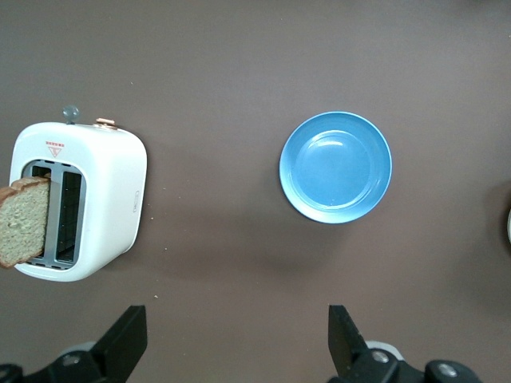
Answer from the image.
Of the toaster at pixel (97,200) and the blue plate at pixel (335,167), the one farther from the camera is the blue plate.
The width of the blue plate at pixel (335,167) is 19.7cm.
